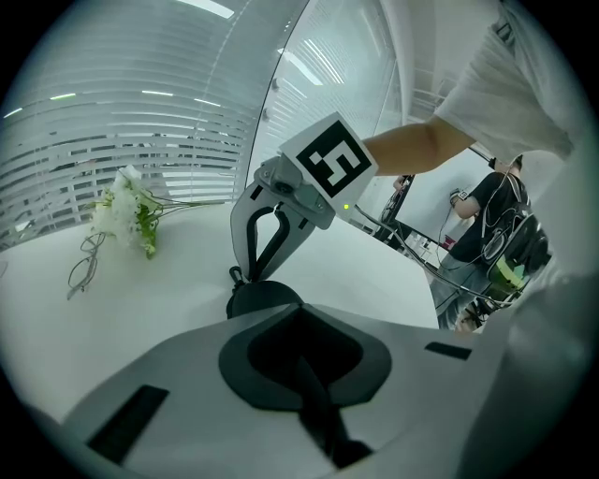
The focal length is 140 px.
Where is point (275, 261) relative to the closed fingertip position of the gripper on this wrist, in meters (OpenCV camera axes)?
(-0.037, -0.026, 0.049)

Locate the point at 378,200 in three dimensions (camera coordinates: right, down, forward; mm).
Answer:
(1560, -748, 2582)

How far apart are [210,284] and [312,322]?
0.14 metres

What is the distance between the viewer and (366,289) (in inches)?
9.45

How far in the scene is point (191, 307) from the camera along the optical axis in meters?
0.12

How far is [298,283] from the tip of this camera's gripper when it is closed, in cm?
10.1

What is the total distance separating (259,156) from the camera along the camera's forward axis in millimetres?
389

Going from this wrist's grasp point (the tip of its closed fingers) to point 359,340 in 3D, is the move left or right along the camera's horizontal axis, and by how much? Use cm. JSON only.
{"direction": "right", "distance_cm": 2.1}

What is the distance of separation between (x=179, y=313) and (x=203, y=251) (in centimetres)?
10.9

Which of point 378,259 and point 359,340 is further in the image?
point 378,259

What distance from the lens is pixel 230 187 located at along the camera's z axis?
0.38m

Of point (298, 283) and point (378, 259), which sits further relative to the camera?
point (378, 259)

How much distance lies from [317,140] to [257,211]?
0.09 meters

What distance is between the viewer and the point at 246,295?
0.415 ft

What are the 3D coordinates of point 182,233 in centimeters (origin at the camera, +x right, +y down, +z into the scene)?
(-21.2, -0.8, 21.0)

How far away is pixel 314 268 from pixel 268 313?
175 mm

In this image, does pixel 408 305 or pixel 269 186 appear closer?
pixel 269 186

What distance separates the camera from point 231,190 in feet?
1.28

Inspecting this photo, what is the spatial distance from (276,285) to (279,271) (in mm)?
81

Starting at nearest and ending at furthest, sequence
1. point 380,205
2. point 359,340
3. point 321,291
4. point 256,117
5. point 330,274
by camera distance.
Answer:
point 359,340 → point 321,291 → point 330,274 → point 256,117 → point 380,205

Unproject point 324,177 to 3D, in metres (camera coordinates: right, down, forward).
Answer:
(0.021, -0.055, 0.120)

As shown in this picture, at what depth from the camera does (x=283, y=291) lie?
13.5 cm

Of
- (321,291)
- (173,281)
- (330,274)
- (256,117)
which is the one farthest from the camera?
(256,117)

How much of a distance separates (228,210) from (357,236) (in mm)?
415

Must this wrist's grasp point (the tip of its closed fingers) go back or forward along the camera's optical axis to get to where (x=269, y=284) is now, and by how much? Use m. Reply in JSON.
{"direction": "forward", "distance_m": 0.030}

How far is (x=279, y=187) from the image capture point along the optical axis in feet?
0.44

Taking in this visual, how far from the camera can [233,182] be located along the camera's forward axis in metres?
0.38
